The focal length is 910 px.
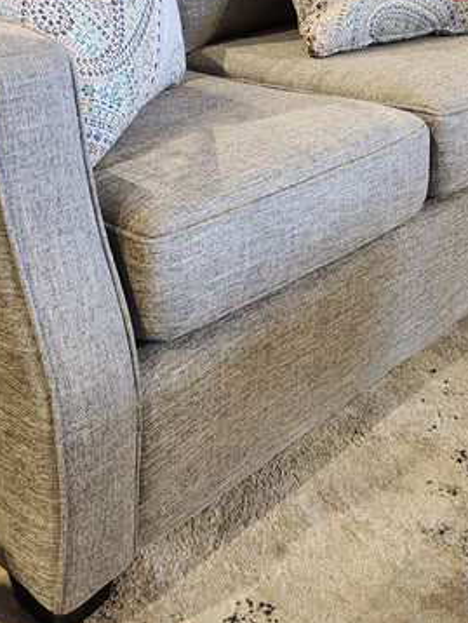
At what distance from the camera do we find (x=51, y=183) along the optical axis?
0.81m

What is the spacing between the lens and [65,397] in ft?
2.84

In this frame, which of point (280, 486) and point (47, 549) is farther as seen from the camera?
point (280, 486)

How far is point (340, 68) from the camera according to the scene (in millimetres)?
1433

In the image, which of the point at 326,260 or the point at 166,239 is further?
the point at 326,260

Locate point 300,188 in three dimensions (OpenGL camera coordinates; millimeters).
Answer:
(77, 143, -1052)

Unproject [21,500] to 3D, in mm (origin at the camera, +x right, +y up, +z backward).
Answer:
(-209, -182, -935)

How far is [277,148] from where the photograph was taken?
3.60ft

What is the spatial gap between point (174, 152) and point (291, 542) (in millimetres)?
505

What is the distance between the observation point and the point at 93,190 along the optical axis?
86cm

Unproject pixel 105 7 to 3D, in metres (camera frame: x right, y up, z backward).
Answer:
(-0.15, 0.36, -1.05)

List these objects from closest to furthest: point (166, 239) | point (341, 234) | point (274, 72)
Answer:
point (166, 239)
point (341, 234)
point (274, 72)

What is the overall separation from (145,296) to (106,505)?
0.21 metres

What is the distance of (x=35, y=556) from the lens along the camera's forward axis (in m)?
0.96

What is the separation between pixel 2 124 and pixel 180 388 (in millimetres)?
370

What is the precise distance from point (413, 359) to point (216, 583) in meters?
0.60

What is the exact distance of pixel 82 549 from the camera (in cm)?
95

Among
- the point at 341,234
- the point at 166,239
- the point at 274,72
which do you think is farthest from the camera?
the point at 274,72

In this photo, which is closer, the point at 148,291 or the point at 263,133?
the point at 148,291

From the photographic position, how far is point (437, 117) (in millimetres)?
1287

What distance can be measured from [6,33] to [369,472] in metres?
0.80

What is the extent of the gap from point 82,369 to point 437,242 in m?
0.69

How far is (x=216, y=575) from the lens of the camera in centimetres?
114
